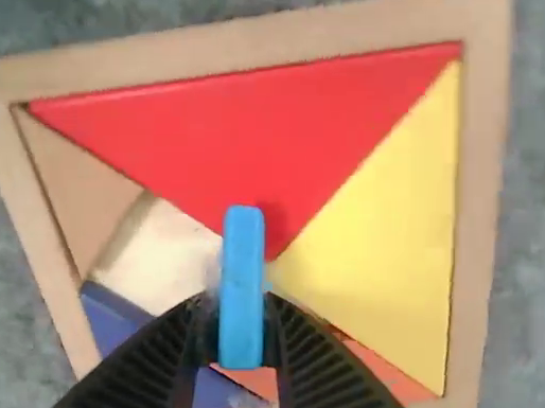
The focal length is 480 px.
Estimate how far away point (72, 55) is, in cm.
10.5
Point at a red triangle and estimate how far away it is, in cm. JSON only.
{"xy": [270, 140], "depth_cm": 11.0}
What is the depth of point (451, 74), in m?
0.103
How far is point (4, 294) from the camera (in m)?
0.143
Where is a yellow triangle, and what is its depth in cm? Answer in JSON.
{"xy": [369, 265], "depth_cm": 12.5}
